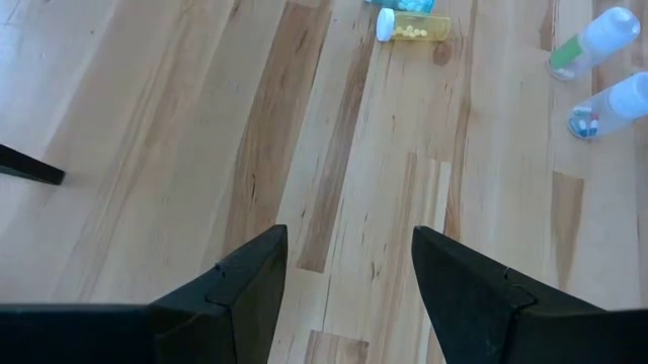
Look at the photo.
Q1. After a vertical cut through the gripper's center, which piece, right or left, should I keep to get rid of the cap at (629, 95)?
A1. left

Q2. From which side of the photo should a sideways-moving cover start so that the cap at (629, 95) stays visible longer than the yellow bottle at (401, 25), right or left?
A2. left

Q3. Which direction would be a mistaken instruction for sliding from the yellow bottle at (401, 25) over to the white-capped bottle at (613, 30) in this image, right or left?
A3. left

